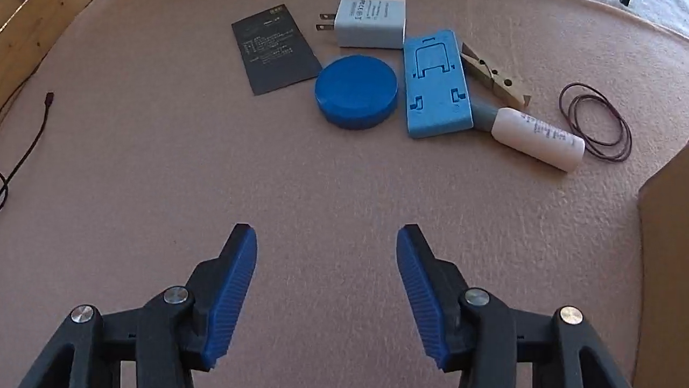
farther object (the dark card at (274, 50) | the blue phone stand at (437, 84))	The dark card.
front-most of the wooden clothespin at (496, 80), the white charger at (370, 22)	The wooden clothespin.
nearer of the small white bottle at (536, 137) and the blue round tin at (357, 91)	The small white bottle.
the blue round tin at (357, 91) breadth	1.9 inches.
